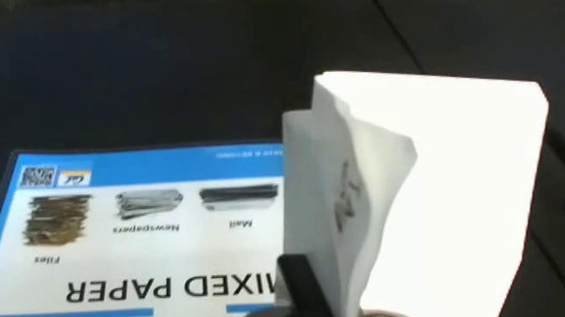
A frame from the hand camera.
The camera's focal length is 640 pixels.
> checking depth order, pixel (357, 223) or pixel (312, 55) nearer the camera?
pixel (357, 223)
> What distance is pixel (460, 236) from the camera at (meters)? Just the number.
0.14
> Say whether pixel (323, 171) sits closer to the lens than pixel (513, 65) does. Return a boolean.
true
